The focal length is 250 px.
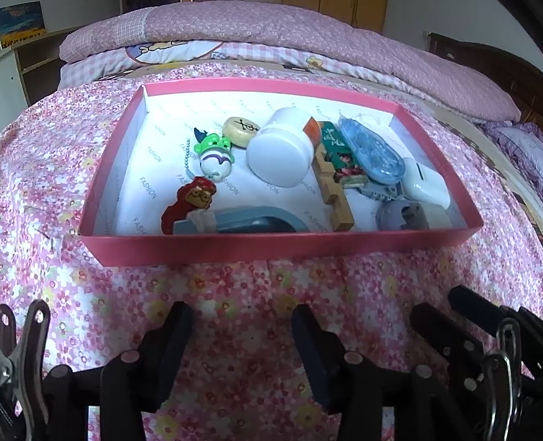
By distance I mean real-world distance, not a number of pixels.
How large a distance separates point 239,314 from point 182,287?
3.3 cm

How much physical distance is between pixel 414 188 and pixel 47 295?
25.7 cm

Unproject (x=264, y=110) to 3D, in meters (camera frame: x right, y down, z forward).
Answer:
(-0.004, -0.109, 0.231)

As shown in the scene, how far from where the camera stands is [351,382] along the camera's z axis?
0.062 metres

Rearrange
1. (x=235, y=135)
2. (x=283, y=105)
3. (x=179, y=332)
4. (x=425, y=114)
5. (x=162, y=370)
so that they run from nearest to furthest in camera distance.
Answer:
1. (x=162, y=370)
2. (x=179, y=332)
3. (x=235, y=135)
4. (x=283, y=105)
5. (x=425, y=114)

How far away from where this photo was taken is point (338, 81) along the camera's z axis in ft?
1.486

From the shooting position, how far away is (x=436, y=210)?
0.153m

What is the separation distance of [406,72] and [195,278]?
0.896m

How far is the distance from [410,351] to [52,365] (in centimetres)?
20.3

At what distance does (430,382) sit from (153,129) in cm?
24.2

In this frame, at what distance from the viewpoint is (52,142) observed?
19.2cm

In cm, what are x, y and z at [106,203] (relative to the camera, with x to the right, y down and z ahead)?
(-9.6, -1.2, 12.3)

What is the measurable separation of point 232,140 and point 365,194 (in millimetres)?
105

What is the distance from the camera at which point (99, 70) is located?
485mm

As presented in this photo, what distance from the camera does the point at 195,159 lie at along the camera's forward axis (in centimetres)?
17.1

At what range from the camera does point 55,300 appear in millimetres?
92

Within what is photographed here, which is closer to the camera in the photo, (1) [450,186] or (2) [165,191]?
(2) [165,191]

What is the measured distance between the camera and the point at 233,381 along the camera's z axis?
0.317 ft

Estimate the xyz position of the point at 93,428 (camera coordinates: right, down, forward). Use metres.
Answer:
(-0.082, 0.099, 0.064)

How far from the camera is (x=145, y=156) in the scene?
168 mm

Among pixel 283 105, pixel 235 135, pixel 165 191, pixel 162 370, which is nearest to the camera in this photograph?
pixel 162 370

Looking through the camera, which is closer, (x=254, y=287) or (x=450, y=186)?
(x=254, y=287)

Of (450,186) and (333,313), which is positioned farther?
(450,186)
